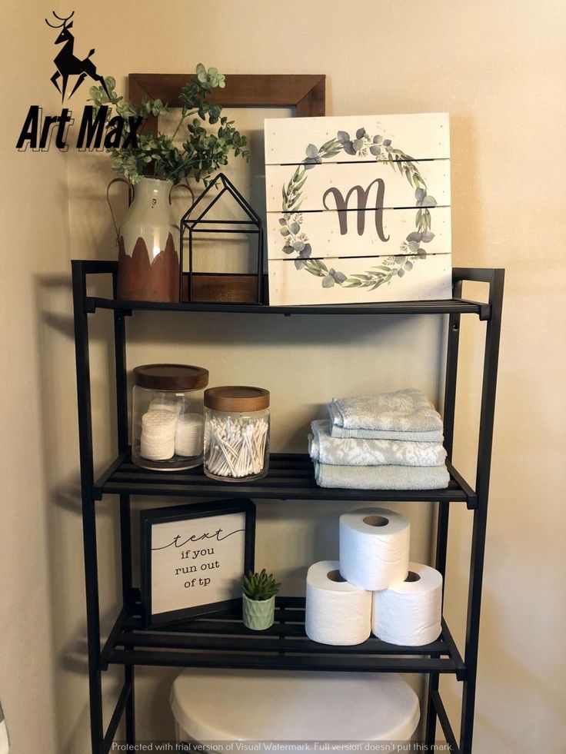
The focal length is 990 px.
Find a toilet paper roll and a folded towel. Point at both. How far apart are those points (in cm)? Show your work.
Toilet paper roll: at (335, 607), depth ~ 159.7 cm
Folded towel: at (370, 450), depth ~ 156.3 cm
Offset across the image ~ 26.1 cm
Depth offset = 159.7 - 156.3 = 3.4 cm
Total distance = sqrt(offset across the image**2 + depth offset**2) = sqrt(26.1**2 + 3.4**2) = 26.3 cm
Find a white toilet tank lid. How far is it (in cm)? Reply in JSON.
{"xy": [293, 705], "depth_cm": 166.5}
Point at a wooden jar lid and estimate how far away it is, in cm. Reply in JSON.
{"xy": [171, 377], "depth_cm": 160.6}
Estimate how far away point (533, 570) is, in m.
1.808
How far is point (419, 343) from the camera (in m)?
1.748
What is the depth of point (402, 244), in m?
1.586
